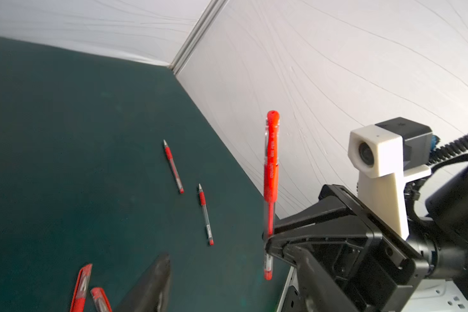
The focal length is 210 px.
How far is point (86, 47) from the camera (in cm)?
52.3
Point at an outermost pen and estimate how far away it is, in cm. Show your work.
Pixel: (167, 149)
Opposite edges: (164, 140), (182, 193)
Size in pixels = √((182 − 164)² + (193 − 140)²) = 56 px
Actual size ≈ 13.1 cm
Distance from the camera = focal length × actual size ÷ size in pixels = 210 × 13.1 ÷ 56 = 49.1 cm
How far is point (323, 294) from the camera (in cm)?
7.3
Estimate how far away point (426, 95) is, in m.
0.492
